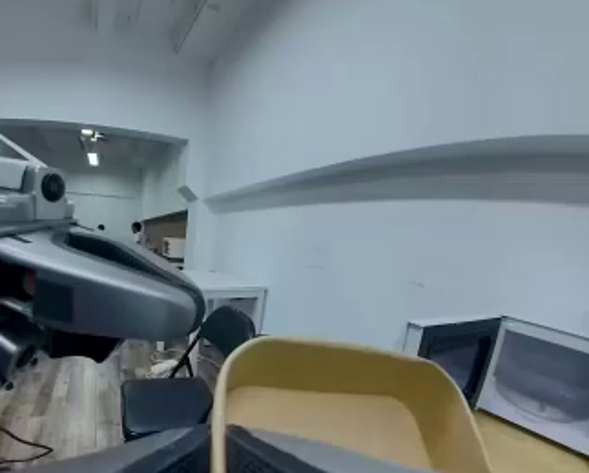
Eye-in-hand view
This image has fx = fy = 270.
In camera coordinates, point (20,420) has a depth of 805 mm.
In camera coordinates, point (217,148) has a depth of 2729 mm.
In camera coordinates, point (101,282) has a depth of 97 mm.
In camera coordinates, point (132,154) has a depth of 4602 mm.
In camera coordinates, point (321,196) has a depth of 1691 mm.
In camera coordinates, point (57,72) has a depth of 2062 mm.
